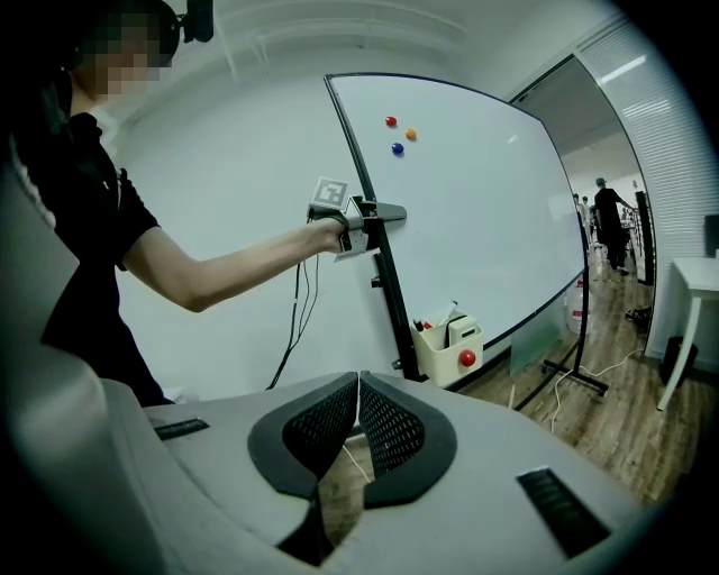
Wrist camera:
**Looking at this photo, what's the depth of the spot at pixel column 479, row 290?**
37.7 centimetres

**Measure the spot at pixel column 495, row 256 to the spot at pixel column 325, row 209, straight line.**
44.4 centimetres

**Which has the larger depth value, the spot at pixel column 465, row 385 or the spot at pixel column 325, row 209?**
The spot at pixel column 465, row 385

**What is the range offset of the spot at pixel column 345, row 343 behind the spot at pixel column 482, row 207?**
58.7 centimetres

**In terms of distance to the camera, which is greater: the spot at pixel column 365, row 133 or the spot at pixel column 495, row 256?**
The spot at pixel column 495, row 256

